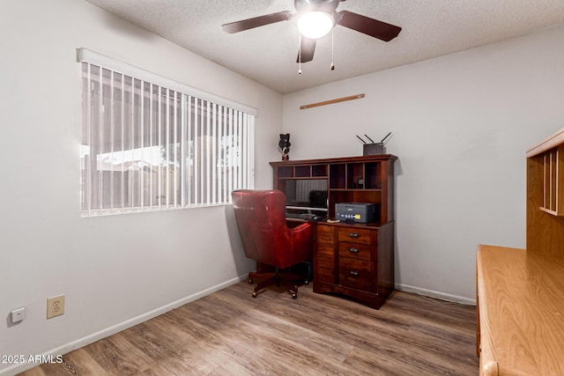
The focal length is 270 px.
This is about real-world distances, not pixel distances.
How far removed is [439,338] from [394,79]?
8.26 ft

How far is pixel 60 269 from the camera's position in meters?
1.83

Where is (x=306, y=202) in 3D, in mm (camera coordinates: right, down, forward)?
(305, 177, 3447)

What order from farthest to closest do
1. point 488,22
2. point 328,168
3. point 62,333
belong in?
point 328,168
point 488,22
point 62,333

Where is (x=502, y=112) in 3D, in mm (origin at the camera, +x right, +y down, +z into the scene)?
(1992, -684, 2475)

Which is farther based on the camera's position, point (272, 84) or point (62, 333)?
point (272, 84)

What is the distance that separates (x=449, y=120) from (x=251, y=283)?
2.71 m

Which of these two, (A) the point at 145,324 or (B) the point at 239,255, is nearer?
(A) the point at 145,324

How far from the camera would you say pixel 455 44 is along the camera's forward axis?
2.52 m

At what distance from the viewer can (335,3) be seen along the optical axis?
1.60m

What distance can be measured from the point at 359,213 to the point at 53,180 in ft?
8.20

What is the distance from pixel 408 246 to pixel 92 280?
2.90 metres

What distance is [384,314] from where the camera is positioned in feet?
7.93

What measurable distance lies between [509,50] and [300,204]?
8.26 feet

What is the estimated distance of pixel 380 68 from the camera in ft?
9.96

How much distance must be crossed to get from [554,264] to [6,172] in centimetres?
311

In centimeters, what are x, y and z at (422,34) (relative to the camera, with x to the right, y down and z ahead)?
(121, -132, 236)

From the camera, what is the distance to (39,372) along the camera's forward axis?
5.46 feet

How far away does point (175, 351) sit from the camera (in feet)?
6.18

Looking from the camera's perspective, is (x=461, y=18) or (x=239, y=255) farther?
(x=239, y=255)

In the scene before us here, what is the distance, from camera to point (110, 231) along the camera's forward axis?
6.82ft

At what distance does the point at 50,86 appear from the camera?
1.78m

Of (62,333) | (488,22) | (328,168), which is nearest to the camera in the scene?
(62,333)
